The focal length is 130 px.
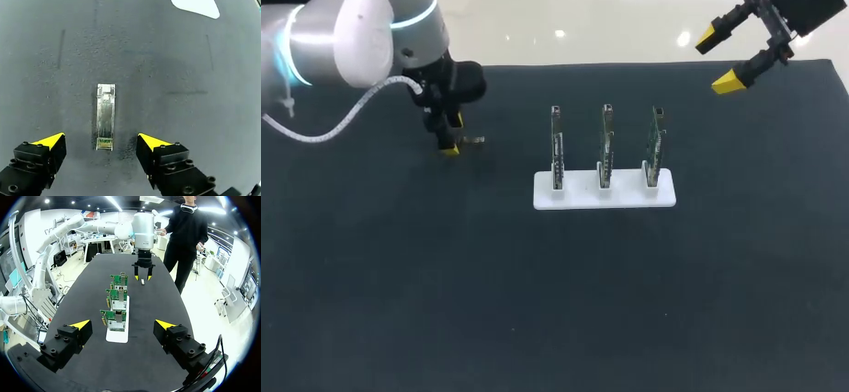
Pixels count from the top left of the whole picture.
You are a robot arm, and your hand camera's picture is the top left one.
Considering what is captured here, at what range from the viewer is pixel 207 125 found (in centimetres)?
12.8

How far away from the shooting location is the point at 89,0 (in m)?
0.112

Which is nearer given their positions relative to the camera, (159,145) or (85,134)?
(159,145)

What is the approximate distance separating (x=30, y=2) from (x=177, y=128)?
0.749ft

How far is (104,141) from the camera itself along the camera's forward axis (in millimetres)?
110

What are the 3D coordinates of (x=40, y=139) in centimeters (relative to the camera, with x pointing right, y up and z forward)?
(-8.4, -4.3, 10.4)

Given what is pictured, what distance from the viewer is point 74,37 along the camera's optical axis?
11.0cm

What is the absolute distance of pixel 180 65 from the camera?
12.4 centimetres

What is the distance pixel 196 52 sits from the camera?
12.7 cm

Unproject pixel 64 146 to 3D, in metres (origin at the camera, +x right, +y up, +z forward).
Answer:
(-0.054, -0.042, 0.097)

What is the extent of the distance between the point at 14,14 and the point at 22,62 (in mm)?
82

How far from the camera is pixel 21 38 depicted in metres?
0.100

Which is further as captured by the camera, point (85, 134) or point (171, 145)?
point (85, 134)

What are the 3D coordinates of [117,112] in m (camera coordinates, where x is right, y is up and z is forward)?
(-0.011, -0.012, 0.114)

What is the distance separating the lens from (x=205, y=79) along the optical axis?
128mm

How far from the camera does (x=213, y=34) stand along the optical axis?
133mm

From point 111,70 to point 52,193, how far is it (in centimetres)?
15.2

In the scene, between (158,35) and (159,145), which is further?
(158,35)

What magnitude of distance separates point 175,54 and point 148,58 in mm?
30

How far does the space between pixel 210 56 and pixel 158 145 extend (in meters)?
0.117

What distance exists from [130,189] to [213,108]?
122 millimetres
